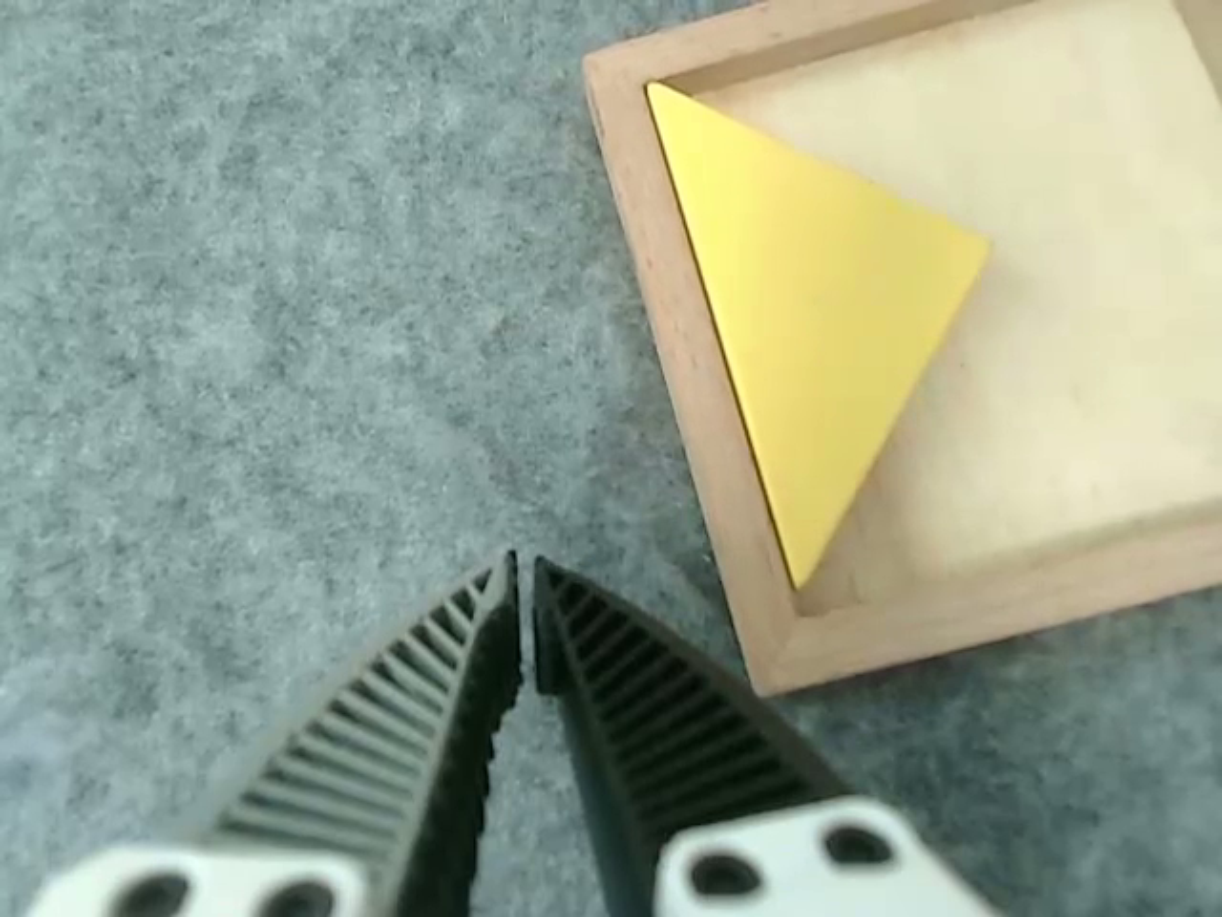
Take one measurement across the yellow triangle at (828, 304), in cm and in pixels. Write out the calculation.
Actual size ≈ 4.3 cm
Edges: (719, 337), (985, 258)
Apparent size = √((985 − 719)² + (337 − 258)²) = 277 px
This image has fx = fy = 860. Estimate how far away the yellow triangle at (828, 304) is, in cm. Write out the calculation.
Depth = focal length × actual size ÷ apparent size = 860 × 4.3 ÷ 277 = 13.4 cm
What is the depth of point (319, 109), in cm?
16.2
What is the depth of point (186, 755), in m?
0.139
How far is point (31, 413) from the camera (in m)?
0.155
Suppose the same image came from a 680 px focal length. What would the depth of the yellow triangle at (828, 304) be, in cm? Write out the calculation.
Depth = focal length × actual size ÷ apparent size = 680 × 4.3 ÷ 277 = 10.6 cm
